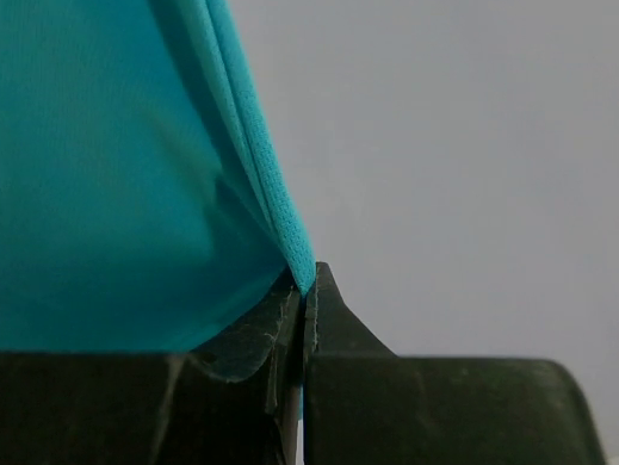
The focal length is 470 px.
Could you work out the distance between point (x=26, y=274) and point (x=29, y=122), in mm? 65 mm
Compute the depth of point (x=382, y=153) in camera coordinates. Use mm. 364 mm
Estimate how far from the lens point (x=451, y=284) is. Use mm. 392 mm
